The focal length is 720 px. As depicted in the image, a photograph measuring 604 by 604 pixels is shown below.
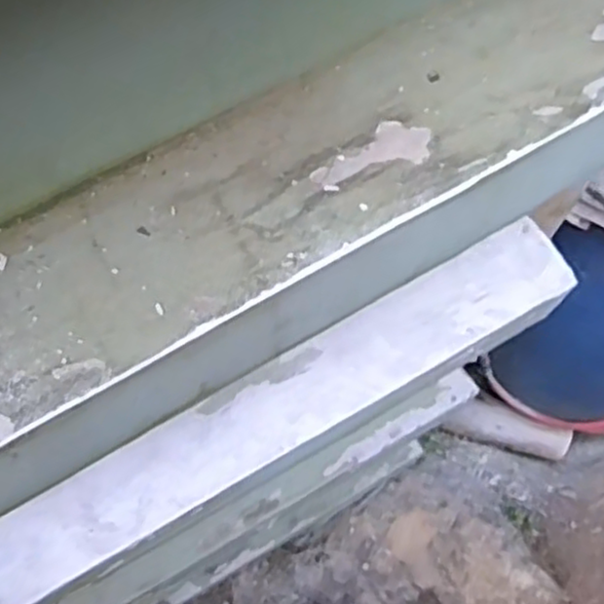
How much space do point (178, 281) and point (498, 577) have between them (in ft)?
4.715

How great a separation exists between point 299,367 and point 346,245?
294 millimetres

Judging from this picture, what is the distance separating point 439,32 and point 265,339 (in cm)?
16.3

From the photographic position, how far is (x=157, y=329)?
10.89 inches

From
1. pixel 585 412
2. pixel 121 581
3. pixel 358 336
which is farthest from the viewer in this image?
pixel 585 412

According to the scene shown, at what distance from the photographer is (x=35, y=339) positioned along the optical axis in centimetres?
27.2

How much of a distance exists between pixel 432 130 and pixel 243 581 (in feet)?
4.462

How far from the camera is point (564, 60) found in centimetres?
34.6

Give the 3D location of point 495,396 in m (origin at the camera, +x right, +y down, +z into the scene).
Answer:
(0.422, 0.210, 1.648)

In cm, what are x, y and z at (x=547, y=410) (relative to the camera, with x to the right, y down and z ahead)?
(49.4, 22.4, 152.8)

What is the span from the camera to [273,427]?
1.821 feet

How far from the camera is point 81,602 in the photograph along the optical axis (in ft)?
2.399

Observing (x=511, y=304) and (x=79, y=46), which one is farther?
(x=511, y=304)

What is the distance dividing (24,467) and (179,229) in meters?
0.117

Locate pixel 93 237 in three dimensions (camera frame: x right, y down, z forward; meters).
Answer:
(-0.087, -0.027, 0.294)

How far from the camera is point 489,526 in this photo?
61.25 inches

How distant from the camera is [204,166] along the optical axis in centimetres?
31.2

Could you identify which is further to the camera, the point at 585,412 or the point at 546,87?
the point at 585,412

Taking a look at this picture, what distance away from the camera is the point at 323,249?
29.6 centimetres

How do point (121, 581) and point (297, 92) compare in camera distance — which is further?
point (121, 581)

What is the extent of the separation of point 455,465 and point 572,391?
36.6 centimetres

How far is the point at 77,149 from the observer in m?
0.284

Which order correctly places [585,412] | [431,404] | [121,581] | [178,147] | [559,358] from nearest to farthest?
[178,147]
[121,581]
[431,404]
[559,358]
[585,412]
